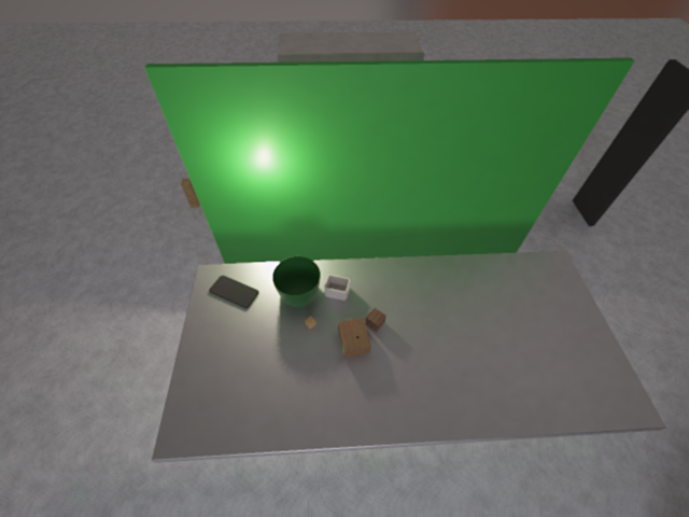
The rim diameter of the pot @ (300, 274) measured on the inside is 14.1 centimeters.
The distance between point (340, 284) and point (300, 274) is 13.3 centimeters.
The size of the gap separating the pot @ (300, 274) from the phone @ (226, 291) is 6.2 centimeters.
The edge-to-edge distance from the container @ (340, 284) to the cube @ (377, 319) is 9.6 centimeters.
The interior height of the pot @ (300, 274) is 8.0 centimeters.
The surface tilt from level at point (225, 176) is 90°.
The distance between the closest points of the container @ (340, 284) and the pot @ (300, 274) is 1.5 centimeters.
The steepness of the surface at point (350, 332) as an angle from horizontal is 1°.
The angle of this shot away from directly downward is 38°.
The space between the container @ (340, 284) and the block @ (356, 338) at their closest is 9.2 centimeters.
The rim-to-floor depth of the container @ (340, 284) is 4.2 centimeters.
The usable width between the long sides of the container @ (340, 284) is 4.7 centimeters.
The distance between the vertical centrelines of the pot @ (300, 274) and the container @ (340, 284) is 12.0 centimeters.
